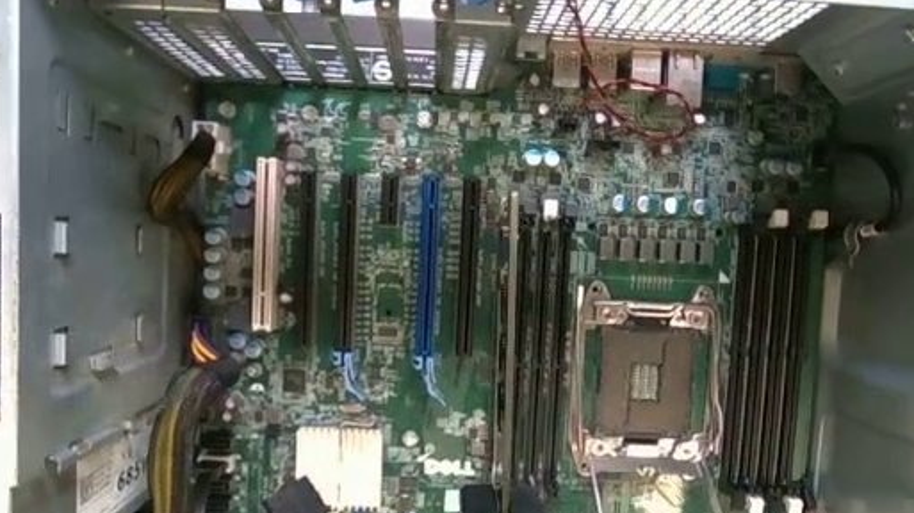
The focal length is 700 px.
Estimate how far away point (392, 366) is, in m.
0.368
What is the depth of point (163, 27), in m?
0.269
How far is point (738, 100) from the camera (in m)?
0.359
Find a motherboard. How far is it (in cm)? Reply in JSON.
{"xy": [462, 316], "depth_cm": 36.1}
